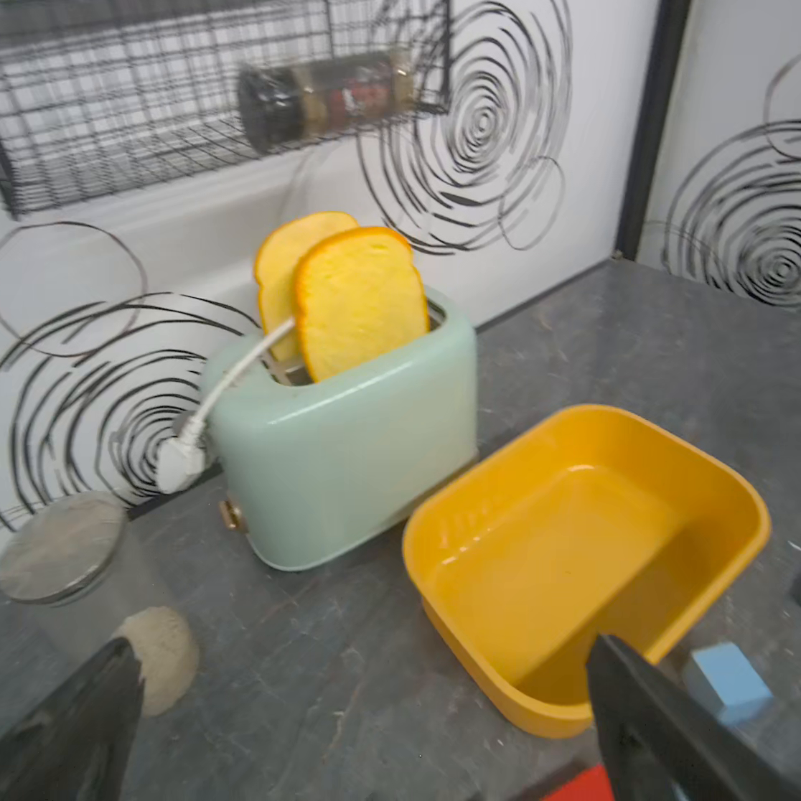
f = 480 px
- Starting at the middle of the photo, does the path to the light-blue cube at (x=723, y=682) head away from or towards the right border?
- Towards
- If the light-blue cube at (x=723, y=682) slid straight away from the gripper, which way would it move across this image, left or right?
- Right
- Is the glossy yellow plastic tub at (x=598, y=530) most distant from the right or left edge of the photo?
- Left
